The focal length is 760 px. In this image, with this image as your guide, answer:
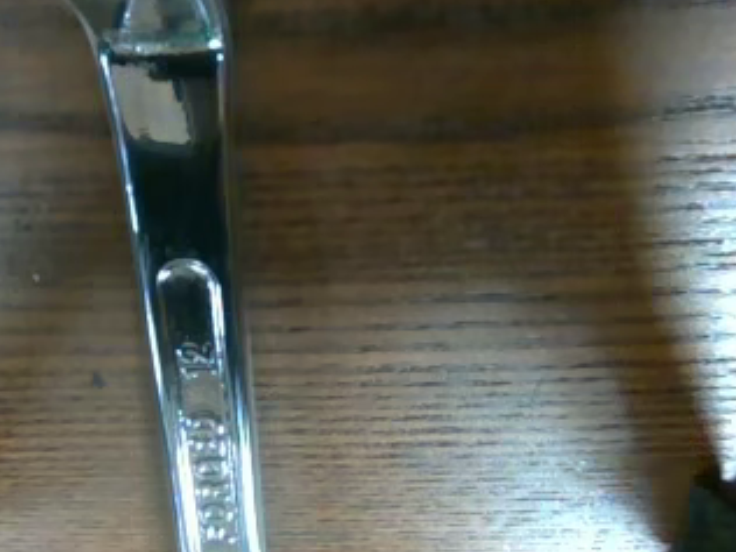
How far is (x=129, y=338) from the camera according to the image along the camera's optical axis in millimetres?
85

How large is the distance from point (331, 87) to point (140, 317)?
0.111ft

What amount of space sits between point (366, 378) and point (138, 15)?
47mm

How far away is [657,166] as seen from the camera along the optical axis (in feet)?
0.253

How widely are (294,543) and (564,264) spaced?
52mm

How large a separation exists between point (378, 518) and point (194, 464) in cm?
2.5

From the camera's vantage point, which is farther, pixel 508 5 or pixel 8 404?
pixel 8 404

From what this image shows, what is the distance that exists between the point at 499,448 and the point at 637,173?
3.8cm

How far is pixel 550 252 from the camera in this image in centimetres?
8.1

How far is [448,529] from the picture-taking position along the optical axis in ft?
0.335

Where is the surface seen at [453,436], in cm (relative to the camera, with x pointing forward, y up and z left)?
(9.4, -1.9, -1.0)

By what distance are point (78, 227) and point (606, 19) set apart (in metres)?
0.056

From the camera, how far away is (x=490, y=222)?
3.12 inches

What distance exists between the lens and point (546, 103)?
73 mm

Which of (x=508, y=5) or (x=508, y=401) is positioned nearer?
(x=508, y=5)

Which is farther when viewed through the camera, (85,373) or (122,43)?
(85,373)

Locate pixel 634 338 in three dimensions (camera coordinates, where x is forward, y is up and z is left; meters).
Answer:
(0.087, -0.007, -0.030)

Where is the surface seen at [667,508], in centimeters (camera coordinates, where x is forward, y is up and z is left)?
(10.2, -3.0, -3.8)

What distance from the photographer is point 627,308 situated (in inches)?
3.36

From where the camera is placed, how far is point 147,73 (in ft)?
0.219

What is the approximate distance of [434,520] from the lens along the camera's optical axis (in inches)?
3.99
